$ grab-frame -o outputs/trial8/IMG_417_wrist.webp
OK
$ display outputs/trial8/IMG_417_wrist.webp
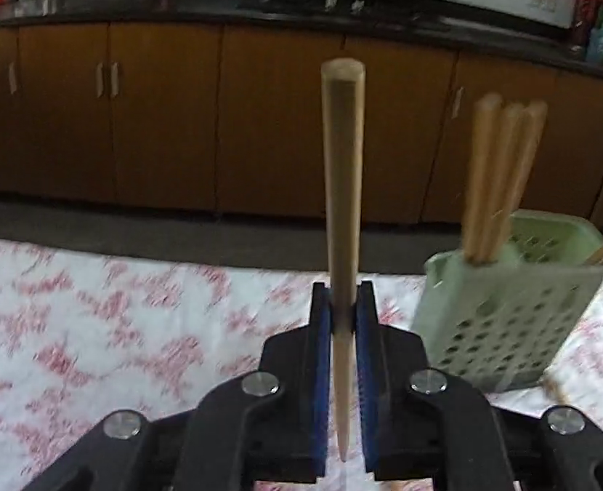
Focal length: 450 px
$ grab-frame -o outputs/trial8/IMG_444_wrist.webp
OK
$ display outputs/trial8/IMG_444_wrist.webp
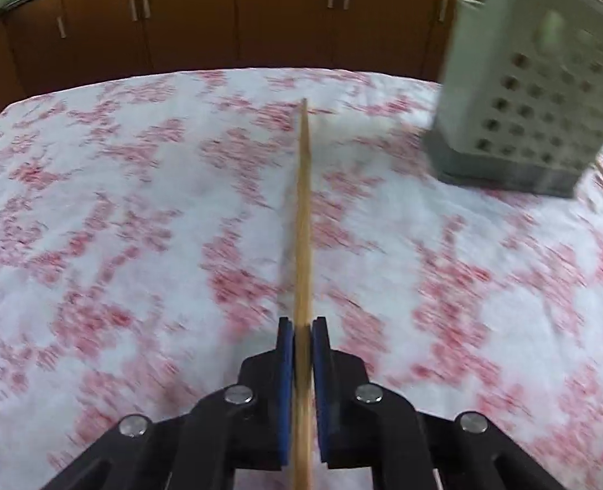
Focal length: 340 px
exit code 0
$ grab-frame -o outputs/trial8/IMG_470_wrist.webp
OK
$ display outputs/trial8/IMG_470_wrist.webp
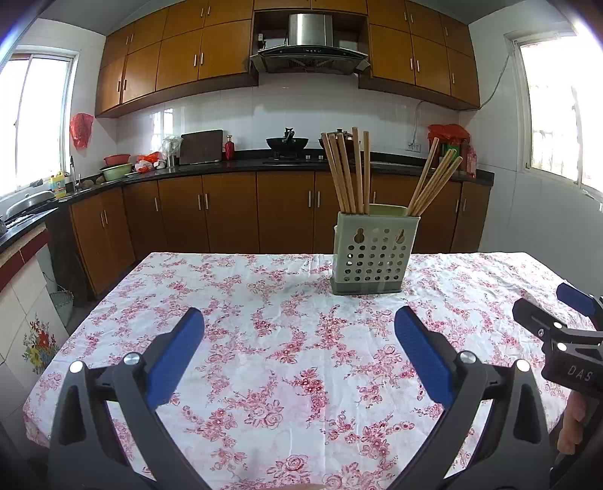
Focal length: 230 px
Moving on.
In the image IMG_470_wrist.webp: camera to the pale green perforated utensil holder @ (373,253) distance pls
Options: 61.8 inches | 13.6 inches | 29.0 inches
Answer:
13.6 inches
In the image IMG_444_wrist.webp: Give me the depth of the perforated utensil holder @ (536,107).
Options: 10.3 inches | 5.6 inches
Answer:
5.6 inches
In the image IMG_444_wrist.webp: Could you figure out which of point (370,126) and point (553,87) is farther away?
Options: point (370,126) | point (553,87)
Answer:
point (370,126)
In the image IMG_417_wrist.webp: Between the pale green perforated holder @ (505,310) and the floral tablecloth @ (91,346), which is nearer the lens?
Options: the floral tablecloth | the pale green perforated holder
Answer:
the pale green perforated holder
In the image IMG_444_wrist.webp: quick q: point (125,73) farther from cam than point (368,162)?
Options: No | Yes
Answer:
Yes
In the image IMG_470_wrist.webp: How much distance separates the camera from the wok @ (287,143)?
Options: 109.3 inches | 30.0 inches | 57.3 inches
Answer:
57.3 inches
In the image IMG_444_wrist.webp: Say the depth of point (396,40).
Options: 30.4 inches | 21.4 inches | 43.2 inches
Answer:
43.2 inches
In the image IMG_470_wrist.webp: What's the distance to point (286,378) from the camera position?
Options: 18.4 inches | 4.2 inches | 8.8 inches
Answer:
8.8 inches
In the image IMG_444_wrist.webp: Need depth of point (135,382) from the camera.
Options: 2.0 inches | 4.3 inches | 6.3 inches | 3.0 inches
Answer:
4.3 inches
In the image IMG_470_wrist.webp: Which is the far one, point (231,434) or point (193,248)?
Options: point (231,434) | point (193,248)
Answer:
point (193,248)
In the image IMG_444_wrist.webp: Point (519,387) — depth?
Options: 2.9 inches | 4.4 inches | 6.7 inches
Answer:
4.4 inches
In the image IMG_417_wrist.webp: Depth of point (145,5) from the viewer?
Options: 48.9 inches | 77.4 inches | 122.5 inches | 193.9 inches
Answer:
48.9 inches
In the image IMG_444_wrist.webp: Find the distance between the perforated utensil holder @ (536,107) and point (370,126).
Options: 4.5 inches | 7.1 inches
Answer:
4.5 inches
